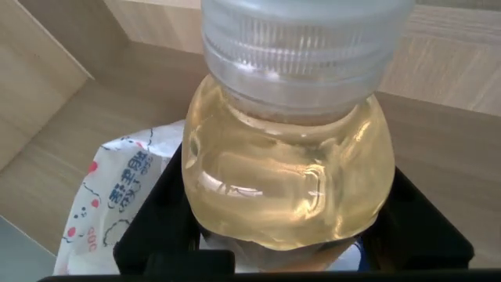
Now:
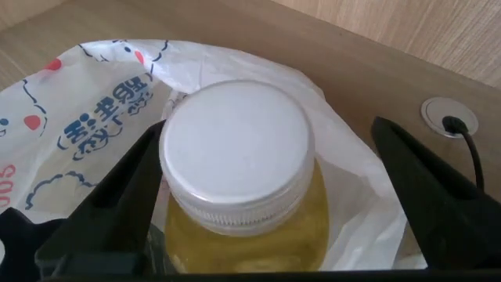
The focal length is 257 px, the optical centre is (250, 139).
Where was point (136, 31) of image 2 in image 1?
[125, 109]
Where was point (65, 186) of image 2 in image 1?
[119, 228]
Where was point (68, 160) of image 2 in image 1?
[117, 214]
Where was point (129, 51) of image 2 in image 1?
[132, 142]
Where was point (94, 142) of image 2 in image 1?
[127, 198]
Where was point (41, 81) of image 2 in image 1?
[91, 178]
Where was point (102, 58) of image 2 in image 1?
[116, 149]
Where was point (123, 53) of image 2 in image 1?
[128, 144]
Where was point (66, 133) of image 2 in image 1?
[110, 198]
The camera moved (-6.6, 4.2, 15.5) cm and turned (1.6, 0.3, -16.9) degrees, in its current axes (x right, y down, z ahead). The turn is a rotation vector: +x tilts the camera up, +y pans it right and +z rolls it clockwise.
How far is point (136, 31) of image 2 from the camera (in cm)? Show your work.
In image 1: (125, 109)
Lens distortion: small
Corrected for the turn = (125, 109) rotated by (-1.6, -0.3, 16.9) degrees = (137, 81)
Disparity in y = 81 - 31 = 50 px
Pixels from centre = 81 - 139 = -58 px
Depth = (focal length * move down - pixels from centre * move ahead) / disparity = (257 * 4.2 - (-58) * 15.5) / 50 = (1079.4 - (-899)) / 50 = 1978.4 / 50 = 39.6 cm
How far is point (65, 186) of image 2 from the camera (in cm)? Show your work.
In image 1: (119, 228)
Lens distortion: small
Corrected for the turn = (119, 228) rotated by (-1.6, -0.3, 16.9) degrees = (95, 193)
Disparity in x = 95 - 65 = 30 px
Pixels from centre = 95 - 250 = -155 px
Depth = (focal length * move right - pixels from centre * move ahead) / disparity = (257 * (-6.6) - (-155) * 15.5) / 30 = (-1696.2 - (-2402.5)) / 30 = 706.3 / 30 = 23.5 cm
